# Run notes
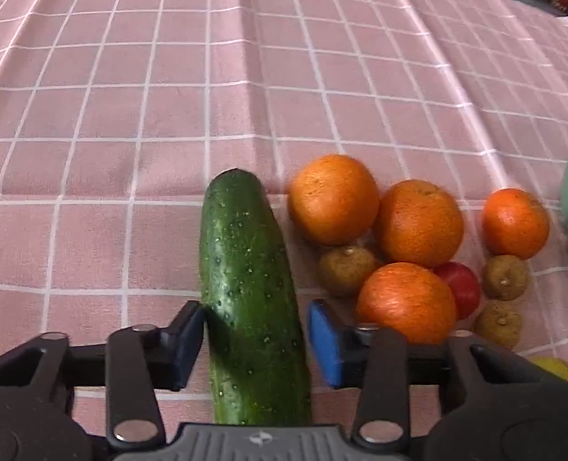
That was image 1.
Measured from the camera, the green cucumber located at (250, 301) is 140 millimetres away.
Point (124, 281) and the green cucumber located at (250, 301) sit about 72 millimetres from each other.
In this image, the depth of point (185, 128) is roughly 229 millimetres.
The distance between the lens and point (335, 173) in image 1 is 186 millimetres.
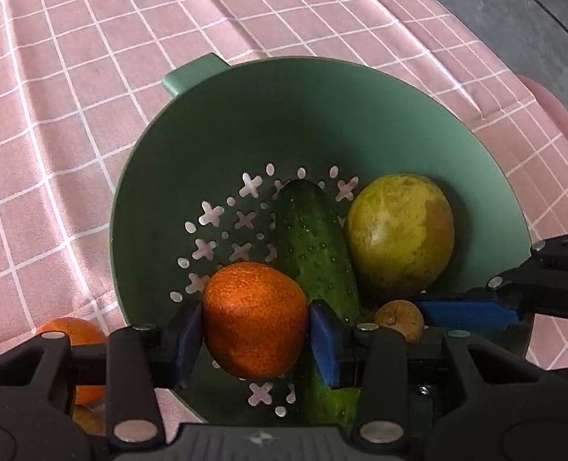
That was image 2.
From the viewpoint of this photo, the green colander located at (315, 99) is 223 millimetres away.
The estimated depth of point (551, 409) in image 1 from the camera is 60 millimetres.
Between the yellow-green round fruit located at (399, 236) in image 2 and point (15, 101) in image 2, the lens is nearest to the yellow-green round fruit located at (399, 236) in image 2.
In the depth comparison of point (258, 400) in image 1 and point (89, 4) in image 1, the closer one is point (258, 400) in image 1.
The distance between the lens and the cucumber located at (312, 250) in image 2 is 198 millimetres.
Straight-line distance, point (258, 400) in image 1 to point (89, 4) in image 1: 321 millimetres.
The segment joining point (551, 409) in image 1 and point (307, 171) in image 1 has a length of 151 millimetres.
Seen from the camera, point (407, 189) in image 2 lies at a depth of 206 millimetres.
